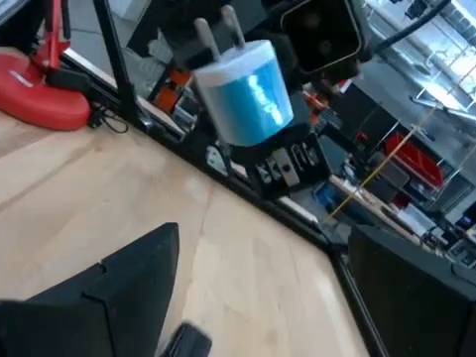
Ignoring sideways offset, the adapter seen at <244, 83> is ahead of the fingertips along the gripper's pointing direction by 3 cm.
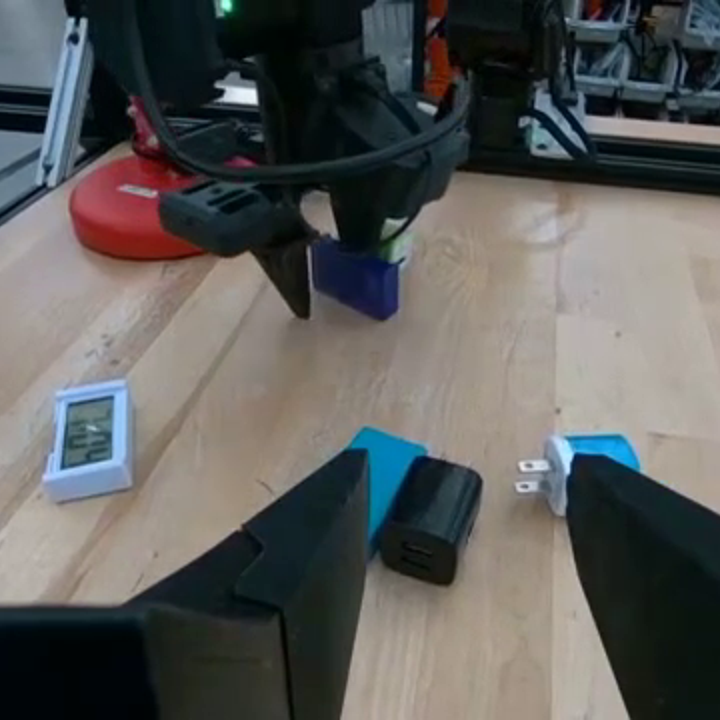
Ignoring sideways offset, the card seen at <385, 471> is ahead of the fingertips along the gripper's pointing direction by 15 cm.
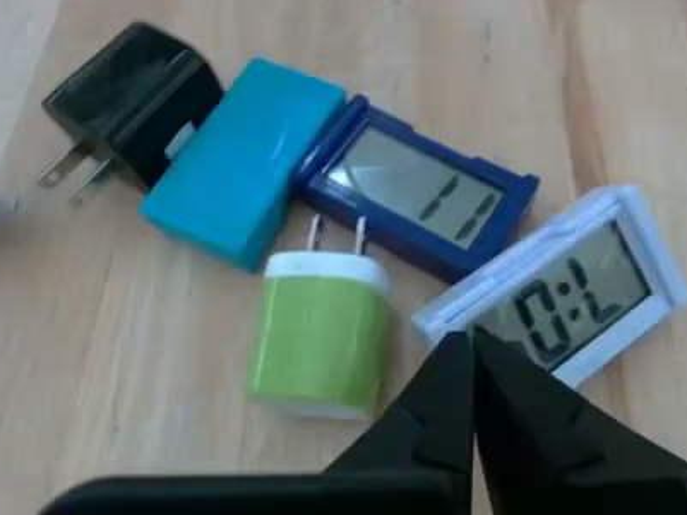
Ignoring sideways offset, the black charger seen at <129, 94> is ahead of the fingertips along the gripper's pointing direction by 7 cm.
